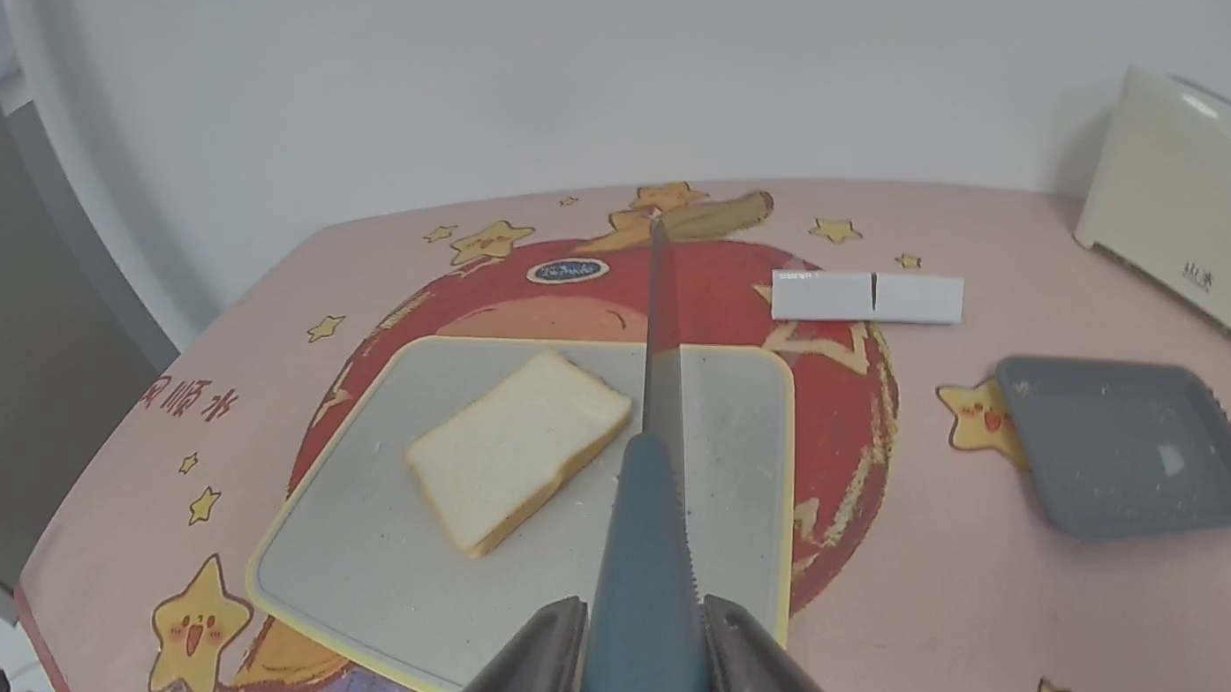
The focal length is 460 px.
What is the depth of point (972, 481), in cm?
17.4
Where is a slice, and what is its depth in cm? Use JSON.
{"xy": [509, 448], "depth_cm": 20.8}
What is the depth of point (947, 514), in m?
0.166
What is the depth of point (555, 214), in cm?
43.0
